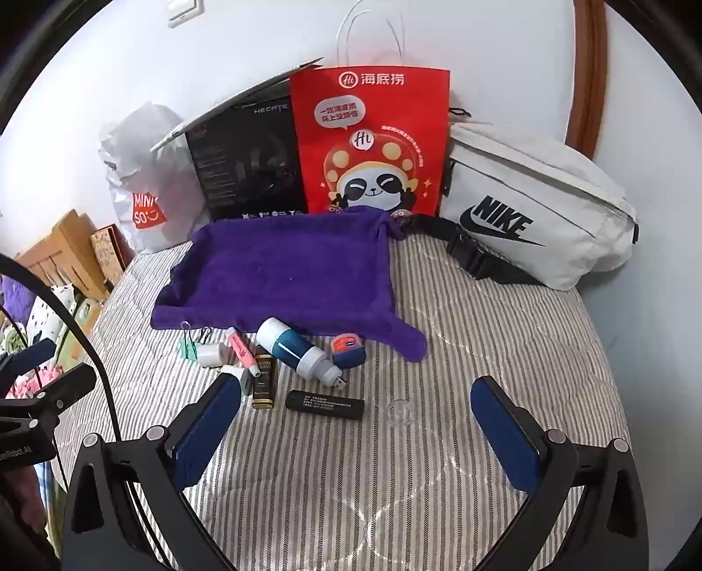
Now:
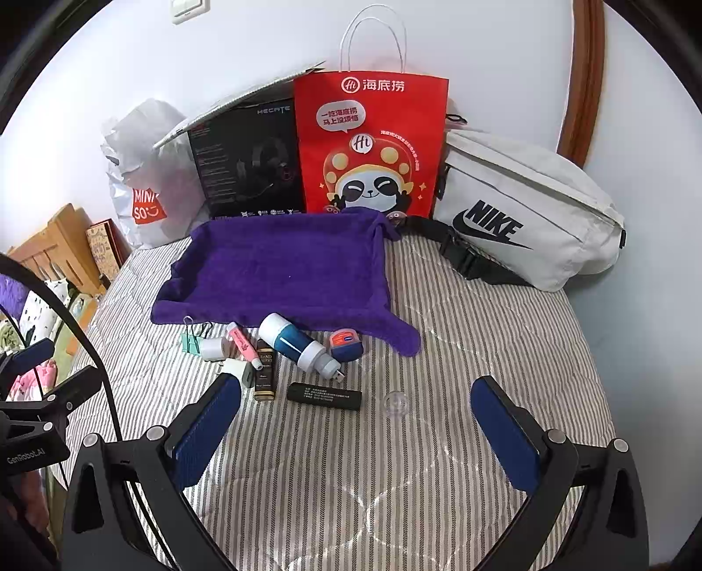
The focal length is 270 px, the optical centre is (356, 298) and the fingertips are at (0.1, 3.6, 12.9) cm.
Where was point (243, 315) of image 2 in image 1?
[242, 320]
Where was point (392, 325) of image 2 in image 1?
[396, 329]
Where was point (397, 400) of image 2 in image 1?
[401, 409]
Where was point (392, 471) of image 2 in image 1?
[395, 483]
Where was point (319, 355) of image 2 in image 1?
[319, 362]
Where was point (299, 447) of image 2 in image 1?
[298, 458]
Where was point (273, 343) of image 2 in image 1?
[272, 349]
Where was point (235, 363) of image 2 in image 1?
[233, 369]
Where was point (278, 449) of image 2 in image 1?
[276, 459]
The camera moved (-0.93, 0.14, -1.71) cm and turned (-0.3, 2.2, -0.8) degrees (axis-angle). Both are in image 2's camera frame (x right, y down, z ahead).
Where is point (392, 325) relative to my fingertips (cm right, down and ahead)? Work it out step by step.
Match in image 1: (396, 329)
Lens distortion: small
Without the rotation = (396, 329) rotated by (0.3, -2.2, 0.8) degrees = (385, 328)
Shift in x = 385 - 392 = -7 px, too small to triangulate
Estimated depth: about 30.6 cm
Right of the camera = (x - centre x) * depth / focal length = (392 - 356) * 30.6 / 270 = 4.1 cm
Down from the camera = (y - centre y) * depth / focal length = (325 - 298) * 30.6 / 270 = 3.1 cm
From the fingertips = (right, down, depth) - fingertips = (4.1, 3.1, 30.6) - (0.1, 3.6, 12.9) = (4.0, -0.5, 17.7) cm
Between the fingers? no
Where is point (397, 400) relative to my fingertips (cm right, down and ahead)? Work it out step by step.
Match in image 1: (401, 409)
Lens distortion: small
Without the rotation = (401, 409) rotated by (0.3, -2.2, 0.8) degrees = (389, 407)
Shift in x = 389 - 397 = -8 px, too small to triangulate
Estimated depth: about 27.6 cm
Right of the camera: about 4.4 cm
Down from the camera: about 11.1 cm
From the fingertips = (right, down, depth) - fingertips = (4.4, 11.1, 27.6) - (0.1, 3.6, 12.9) = (4.3, 7.5, 14.7) cm
Between the fingers? no
